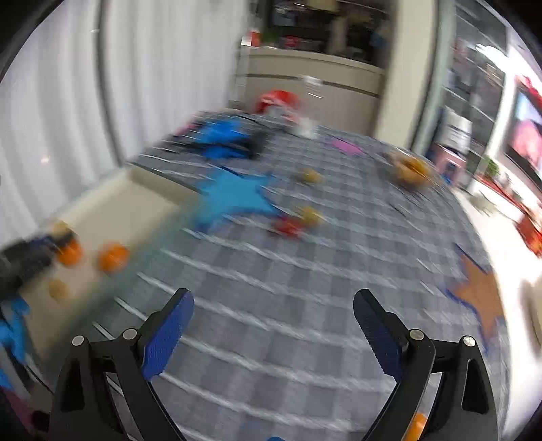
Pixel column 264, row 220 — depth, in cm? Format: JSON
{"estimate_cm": 26.3}
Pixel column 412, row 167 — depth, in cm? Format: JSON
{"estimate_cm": 35.5}
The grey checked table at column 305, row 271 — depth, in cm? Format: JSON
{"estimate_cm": 21.3}
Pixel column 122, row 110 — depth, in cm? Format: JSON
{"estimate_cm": 52.2}
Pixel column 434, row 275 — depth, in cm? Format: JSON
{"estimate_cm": 21.3}
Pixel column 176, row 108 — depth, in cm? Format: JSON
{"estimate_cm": 81.3}
